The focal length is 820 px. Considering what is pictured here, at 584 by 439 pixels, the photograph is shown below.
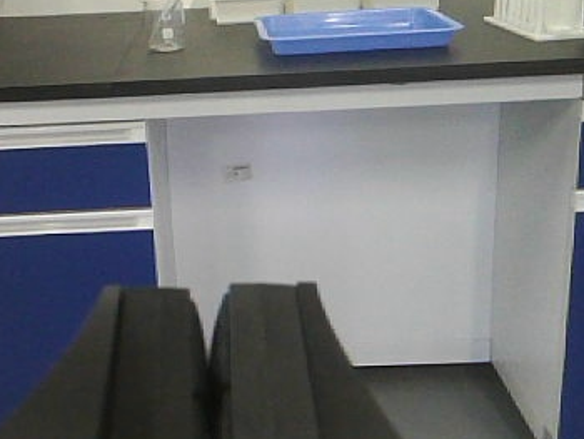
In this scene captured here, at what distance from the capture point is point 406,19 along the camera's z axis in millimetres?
1522

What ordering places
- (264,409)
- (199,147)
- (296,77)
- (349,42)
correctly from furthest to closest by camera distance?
(199,147), (349,42), (296,77), (264,409)

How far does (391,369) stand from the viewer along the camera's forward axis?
1848 millimetres

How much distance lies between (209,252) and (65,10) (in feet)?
2.23

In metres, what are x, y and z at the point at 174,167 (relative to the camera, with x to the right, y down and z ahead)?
(-0.238, -0.101, 1.631)

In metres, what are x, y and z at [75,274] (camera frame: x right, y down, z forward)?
(-0.349, 0.091, 1.311)

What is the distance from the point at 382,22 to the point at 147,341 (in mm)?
1485

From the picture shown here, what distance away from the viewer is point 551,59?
1.23 m

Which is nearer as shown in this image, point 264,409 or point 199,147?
point 264,409

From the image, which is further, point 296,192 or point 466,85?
point 296,192

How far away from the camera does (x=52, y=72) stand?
4.146 feet

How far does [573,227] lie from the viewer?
1.36 metres

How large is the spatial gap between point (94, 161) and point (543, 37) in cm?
74.7

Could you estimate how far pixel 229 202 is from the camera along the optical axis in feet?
5.47

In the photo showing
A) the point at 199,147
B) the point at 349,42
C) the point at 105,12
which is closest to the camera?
the point at 349,42

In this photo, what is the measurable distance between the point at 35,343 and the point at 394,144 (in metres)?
0.78

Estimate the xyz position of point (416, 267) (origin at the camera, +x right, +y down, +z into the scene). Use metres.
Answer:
(0.251, 0.098, 1.748)

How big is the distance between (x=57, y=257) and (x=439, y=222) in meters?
0.79

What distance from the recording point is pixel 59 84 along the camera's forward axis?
1184mm

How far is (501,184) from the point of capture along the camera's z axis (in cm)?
165.9

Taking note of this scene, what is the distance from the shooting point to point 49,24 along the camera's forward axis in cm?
170.4

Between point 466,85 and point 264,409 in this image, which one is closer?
point 264,409

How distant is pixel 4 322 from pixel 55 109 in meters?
0.38
